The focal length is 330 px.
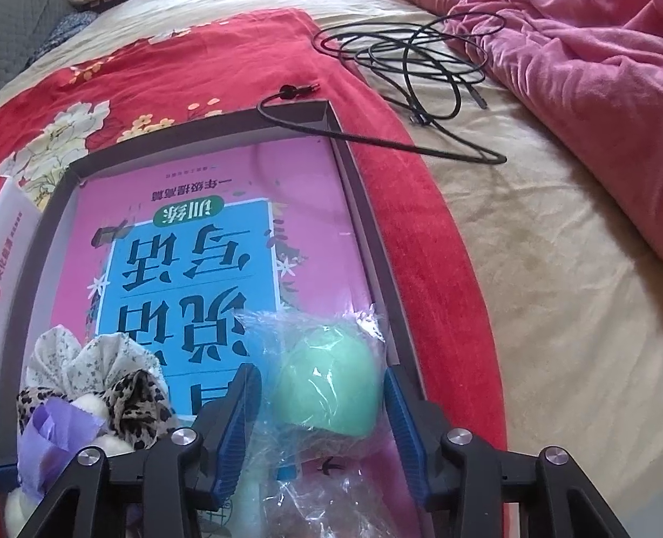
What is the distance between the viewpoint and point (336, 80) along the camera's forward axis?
303 mm

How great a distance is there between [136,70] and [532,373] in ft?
1.90

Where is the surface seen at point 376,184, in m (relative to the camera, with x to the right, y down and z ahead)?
(0.028, -0.052, 0.199)

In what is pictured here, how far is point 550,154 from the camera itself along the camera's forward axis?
0.851 feet

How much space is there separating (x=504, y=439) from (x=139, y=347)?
0.18 metres

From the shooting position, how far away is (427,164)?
23.8 centimetres

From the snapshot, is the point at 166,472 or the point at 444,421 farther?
the point at 444,421

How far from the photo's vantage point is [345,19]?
18.49 inches

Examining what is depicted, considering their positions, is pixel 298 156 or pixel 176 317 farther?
pixel 298 156

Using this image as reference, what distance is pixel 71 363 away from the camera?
0.12 meters

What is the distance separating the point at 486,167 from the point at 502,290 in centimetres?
11.5

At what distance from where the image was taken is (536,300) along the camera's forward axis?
0.18 m

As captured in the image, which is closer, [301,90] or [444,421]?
[444,421]

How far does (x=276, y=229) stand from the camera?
0.20 m

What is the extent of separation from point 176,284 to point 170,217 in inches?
2.17

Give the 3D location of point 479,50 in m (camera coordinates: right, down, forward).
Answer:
(0.196, -0.292, 0.341)

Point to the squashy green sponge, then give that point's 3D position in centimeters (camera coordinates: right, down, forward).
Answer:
[330,387], at (0.0, 4.0, 10.8)

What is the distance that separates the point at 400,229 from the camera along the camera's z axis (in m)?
0.18
